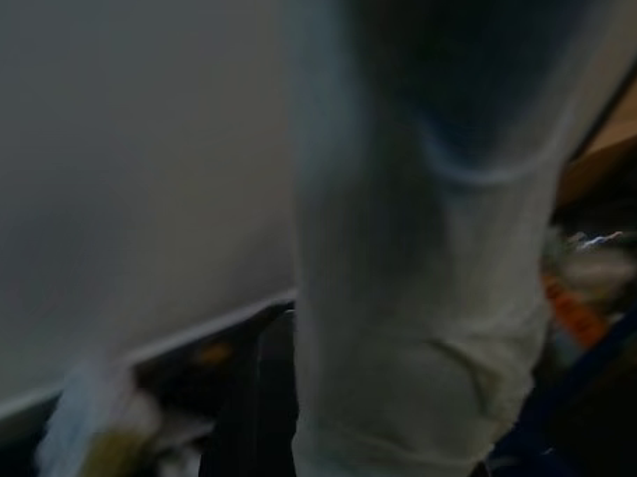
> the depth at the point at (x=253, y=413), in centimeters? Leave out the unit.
7.2
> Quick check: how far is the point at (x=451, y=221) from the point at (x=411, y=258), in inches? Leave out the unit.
0.2
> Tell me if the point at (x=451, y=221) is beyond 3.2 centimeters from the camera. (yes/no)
Yes.
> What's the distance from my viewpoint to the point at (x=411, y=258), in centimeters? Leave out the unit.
5.0
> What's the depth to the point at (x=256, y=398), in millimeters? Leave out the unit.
74
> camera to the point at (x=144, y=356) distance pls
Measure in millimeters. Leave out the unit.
715
